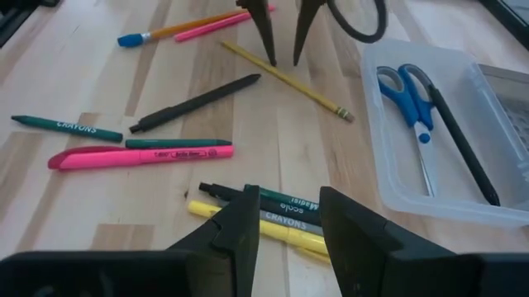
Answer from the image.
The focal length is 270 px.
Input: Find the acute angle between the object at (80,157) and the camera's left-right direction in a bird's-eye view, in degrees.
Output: 10
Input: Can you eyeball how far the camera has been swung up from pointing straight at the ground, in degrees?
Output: 36
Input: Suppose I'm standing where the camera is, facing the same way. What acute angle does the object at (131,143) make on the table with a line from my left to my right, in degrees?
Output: 8
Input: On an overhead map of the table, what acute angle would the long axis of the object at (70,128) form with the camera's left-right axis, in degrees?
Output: 7
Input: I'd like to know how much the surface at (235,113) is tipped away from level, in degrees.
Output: 0
